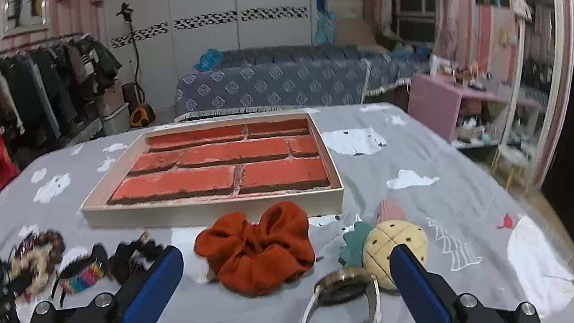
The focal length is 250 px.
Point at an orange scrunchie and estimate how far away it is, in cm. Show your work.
Pixel: (256, 252)
Endpoints: (207, 262), (309, 240)
Size in pixels = √((309 − 207)² + (262 − 240)²) = 104 px
Actual size ≈ 8.6 cm
Depth = focal length × actual size ÷ size in pixels = 250 × 8.6 ÷ 104 = 20.7 cm
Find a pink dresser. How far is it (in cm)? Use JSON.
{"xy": [447, 110], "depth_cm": 135.0}
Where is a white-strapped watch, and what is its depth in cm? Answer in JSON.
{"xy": [341, 309], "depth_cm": 17.3}
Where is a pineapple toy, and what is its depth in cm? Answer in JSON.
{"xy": [383, 247], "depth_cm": 18.1}
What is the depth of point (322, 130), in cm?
45.1
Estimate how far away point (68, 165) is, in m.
0.42
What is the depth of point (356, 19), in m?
3.05
